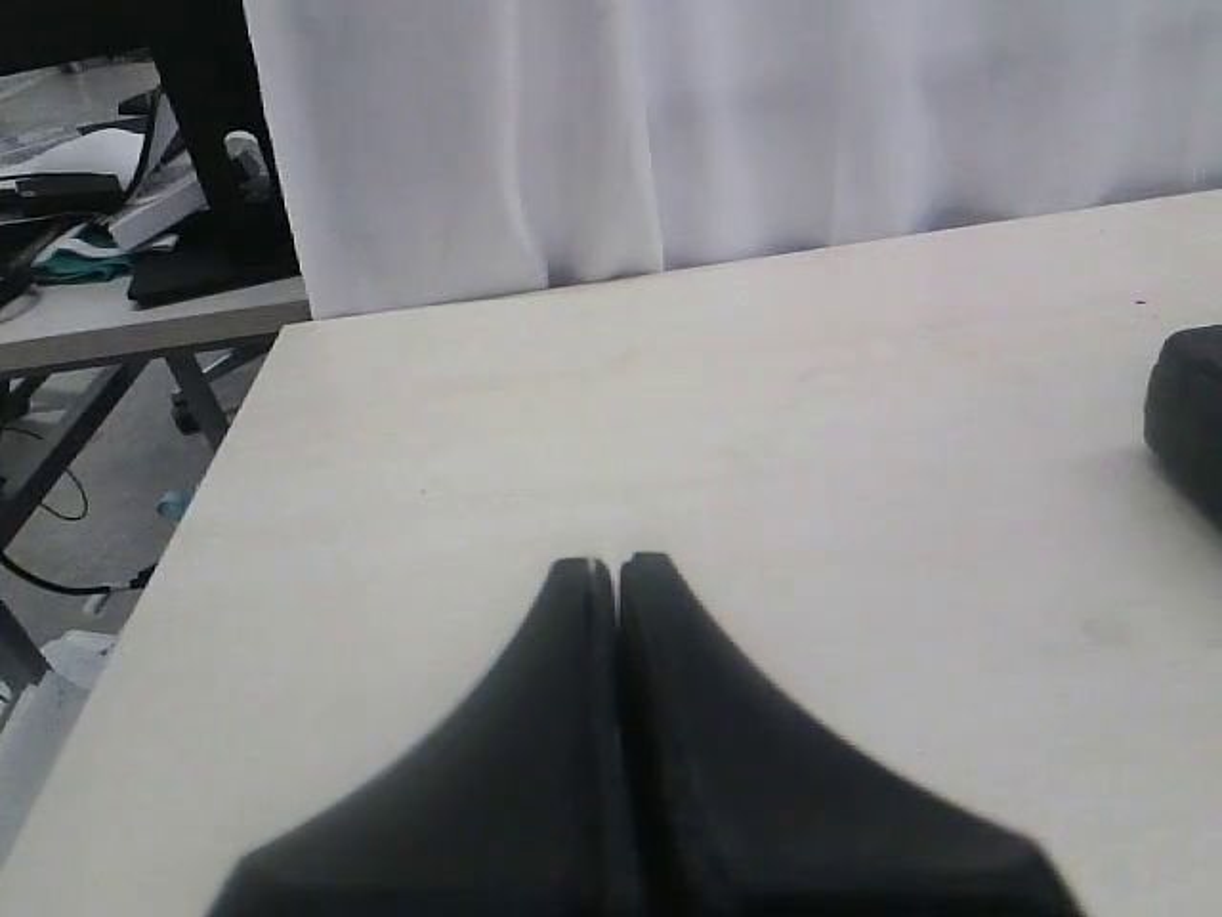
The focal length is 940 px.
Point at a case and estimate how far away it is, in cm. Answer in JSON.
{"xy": [1188, 409], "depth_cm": 39.0}
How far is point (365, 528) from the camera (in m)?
0.47
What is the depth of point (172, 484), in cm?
190.6
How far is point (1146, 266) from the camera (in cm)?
60.2
